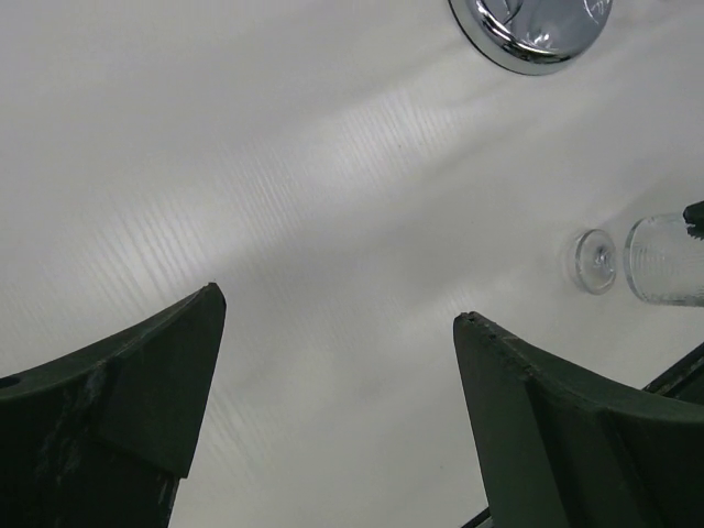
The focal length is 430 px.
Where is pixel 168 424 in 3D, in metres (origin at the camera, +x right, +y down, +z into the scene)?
(-0.046, 0.038, 0.105)

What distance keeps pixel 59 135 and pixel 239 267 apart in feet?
0.435

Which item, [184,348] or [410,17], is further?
[410,17]

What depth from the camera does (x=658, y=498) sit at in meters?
0.057

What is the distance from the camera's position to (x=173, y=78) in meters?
0.274

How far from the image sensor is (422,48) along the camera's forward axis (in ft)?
1.056

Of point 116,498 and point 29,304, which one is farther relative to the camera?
point 29,304

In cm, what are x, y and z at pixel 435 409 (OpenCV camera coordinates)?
(6.2, 10.9, 33.4)

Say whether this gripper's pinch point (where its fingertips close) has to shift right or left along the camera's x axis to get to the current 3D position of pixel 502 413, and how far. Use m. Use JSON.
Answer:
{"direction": "right", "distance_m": 0.043}

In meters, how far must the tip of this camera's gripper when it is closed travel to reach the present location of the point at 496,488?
0.069

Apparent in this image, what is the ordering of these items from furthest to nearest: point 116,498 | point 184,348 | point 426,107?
point 426,107, point 184,348, point 116,498

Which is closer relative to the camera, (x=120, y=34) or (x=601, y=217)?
(x=120, y=34)

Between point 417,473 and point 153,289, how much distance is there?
0.236m

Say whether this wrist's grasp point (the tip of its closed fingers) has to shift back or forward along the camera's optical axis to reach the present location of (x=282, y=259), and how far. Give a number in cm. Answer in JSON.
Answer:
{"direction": "forward", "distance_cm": 14.8}

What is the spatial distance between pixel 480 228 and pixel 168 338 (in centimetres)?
27.6

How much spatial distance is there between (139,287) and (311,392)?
135mm

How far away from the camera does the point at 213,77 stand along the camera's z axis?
281 mm

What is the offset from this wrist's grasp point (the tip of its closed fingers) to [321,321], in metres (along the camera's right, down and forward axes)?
(-0.017, 0.019, 0.157)

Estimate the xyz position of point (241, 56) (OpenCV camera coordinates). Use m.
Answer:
(-0.076, -0.142, 0.286)

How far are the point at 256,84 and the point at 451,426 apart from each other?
291 millimetres

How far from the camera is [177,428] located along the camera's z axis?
0.111 metres

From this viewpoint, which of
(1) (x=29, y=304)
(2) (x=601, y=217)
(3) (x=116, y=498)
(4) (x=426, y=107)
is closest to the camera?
(3) (x=116, y=498)

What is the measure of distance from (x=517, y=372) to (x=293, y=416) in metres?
0.236

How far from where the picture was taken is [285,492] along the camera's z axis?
0.303 meters

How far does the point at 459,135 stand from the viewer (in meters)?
0.332

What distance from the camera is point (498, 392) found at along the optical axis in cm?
10.8

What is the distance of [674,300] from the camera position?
0.313m
